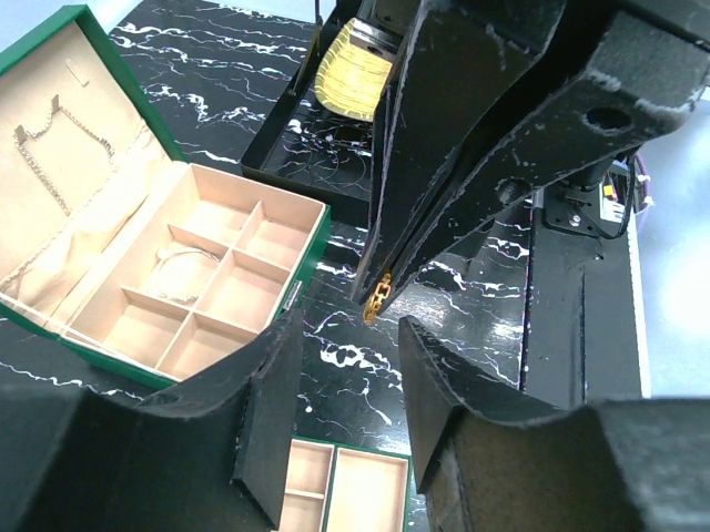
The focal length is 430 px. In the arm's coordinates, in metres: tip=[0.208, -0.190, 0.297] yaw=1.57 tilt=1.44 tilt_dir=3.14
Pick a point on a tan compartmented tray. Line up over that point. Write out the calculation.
Tan compartmented tray: pixel (366, 499)
Going straight down, the gripper lands at: (340, 462)
Gap right in the image: about 0.024 m
Gap up in the image: about -0.028 m
Image right, in the arm's axes = (cos(yaw), sin(yaw)) = (cos(1.57), sin(1.57)) = (0.001, 1.000)
Image up, in the arm's axes = (-sin(yaw), cos(yaw)) = (-1.000, 0.001)
Move = gap right * image right + gap up * image up = 0.024 * (0.001, 1.000) + (-0.028) * (-1.000, 0.001) = (0.028, 0.024) m
New position = tip + move = (0.208, -0.190) + (0.028, 0.024) = (0.236, -0.166) m
Distance to move = sqrt(0.028^2 + 0.024^2) = 0.037 m
Lined up already (within 0.02 m)? 0.037 >= 0.02, so no
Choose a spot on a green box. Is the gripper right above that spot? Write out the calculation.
Green box: pixel (296, 266)
Going straight down, the gripper lands at: (340, 462)
Gap right in the image: about -0.048 m
Gap up in the image: about 0.168 m
Image right, in the arm's axes = (cos(yaw), sin(yaw)) = (cos(1.57), sin(1.57)) = (0.001, 1.000)
Image up, in the arm's axes = (-sin(yaw), cos(yaw)) = (-1.000, 0.001)
Move = gap right * image right + gap up * image up = -0.048 * (0.001, 1.000) + 0.168 * (-1.000, 0.001) = (-0.168, -0.048) m
New position = tip + move = (0.208, -0.190) + (-0.168, -0.048) = (0.040, -0.238) m
Distance to move = sqrt((-0.168)^2 + (-0.048)^2) = 0.175 m
Lined up (within 0.02 m)? 0.175 >= 0.02, so no
